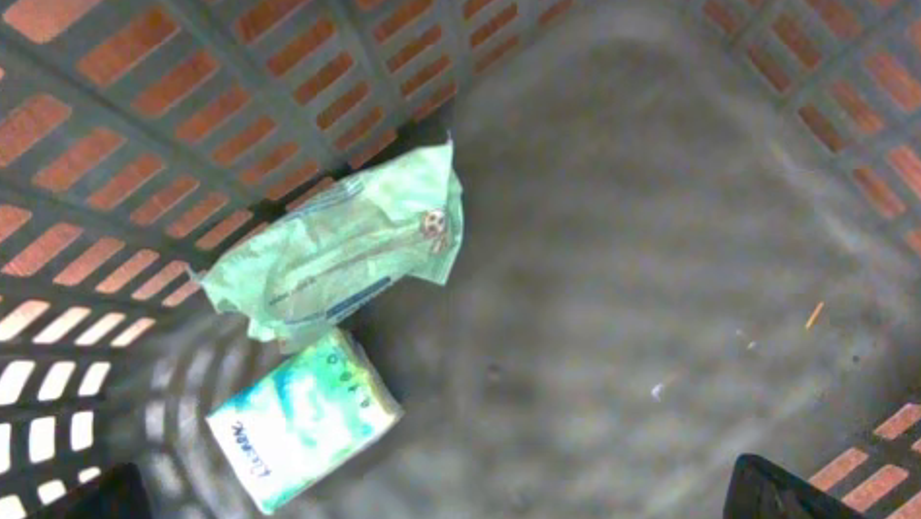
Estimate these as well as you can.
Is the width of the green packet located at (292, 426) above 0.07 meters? no
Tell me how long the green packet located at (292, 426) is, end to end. 0.077 meters
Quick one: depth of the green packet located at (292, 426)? 0.277 meters
